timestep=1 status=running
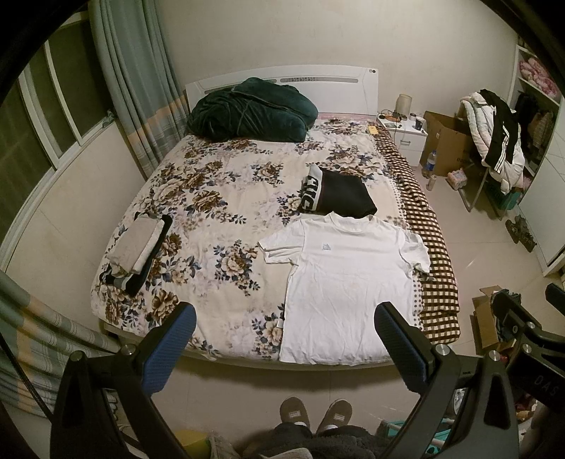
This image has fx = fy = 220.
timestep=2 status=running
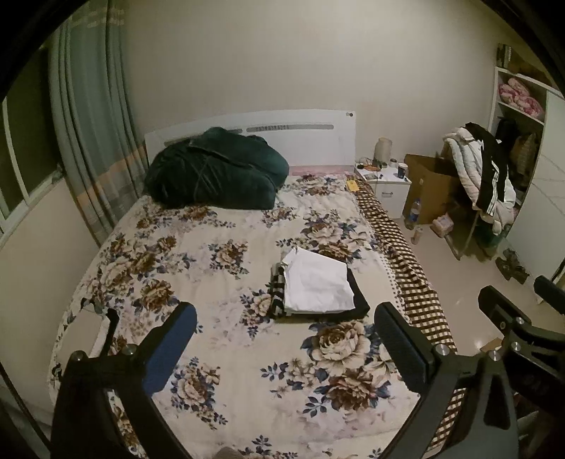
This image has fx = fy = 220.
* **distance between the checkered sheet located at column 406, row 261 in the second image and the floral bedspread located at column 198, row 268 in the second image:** 89.4 centimeters
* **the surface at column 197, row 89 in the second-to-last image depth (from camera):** 153.8 centimeters
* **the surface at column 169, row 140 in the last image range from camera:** 146.8 centimeters
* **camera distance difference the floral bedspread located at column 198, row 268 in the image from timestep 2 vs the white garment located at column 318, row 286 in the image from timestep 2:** 17.5 centimeters
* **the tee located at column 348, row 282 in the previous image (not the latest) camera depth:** 72.3 centimeters
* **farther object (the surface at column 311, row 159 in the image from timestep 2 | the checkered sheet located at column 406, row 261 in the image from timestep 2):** The surface at column 311, row 159 in the image from timestep 2
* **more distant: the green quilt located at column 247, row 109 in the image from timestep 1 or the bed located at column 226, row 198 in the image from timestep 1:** The green quilt
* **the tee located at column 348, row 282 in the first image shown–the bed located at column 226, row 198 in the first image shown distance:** 70.0 centimeters
